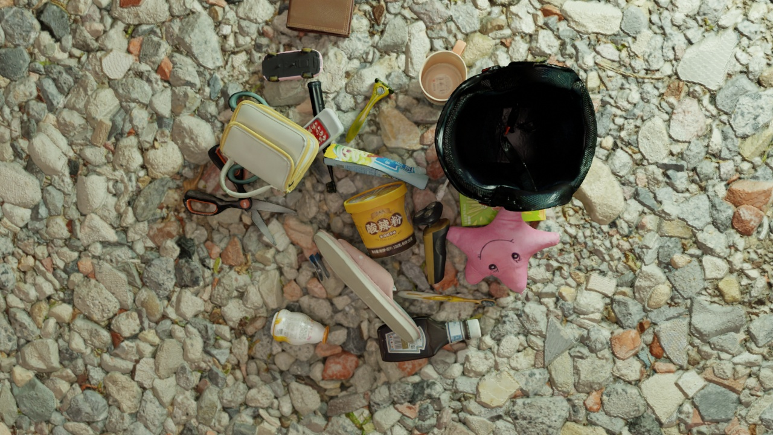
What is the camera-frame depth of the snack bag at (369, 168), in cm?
101.1
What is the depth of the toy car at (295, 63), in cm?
104.4
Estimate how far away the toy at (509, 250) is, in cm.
101.5
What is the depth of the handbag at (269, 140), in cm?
101.5
